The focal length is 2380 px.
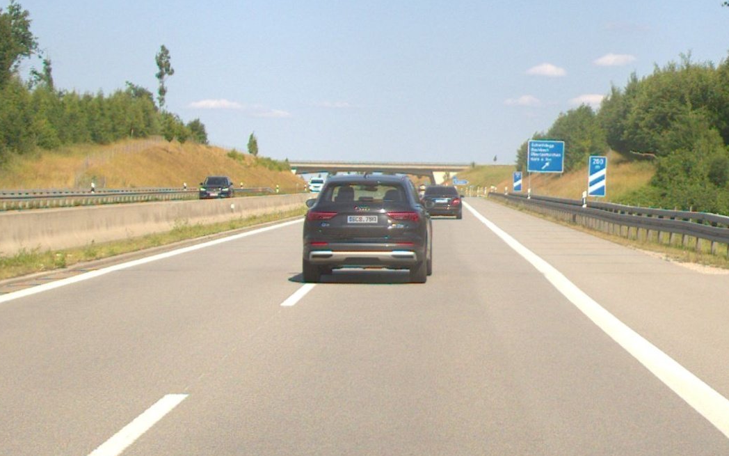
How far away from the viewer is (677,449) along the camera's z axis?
13.9 meters

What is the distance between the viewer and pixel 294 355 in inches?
821

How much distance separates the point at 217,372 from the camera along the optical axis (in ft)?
62.6

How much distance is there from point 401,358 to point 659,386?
3.17 m

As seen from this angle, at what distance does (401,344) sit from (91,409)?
6955mm

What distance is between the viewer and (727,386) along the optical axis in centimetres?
1777

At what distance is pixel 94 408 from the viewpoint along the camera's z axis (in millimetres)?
15954

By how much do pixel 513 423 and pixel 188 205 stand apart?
49.6m

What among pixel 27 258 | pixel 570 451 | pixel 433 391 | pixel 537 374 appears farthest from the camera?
pixel 27 258

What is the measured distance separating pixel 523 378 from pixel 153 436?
16.6 ft

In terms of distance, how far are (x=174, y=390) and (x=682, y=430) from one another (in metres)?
4.28

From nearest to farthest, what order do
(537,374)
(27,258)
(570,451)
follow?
(570,451), (537,374), (27,258)

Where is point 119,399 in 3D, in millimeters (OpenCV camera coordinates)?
(-1697, 1178, 16622)

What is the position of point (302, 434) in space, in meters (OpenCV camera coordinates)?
(-0.37, 1.24, 14.49)

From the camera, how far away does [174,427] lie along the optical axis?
14769 millimetres

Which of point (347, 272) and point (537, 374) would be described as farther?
point (347, 272)

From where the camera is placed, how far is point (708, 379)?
18587 mm

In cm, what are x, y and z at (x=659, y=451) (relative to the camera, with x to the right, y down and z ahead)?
(168, 126, 1354)

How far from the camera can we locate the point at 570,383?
59.7 feet

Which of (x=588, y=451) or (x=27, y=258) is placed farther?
(x=27, y=258)

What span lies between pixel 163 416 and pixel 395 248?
55.9 ft

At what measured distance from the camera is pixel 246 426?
588 inches
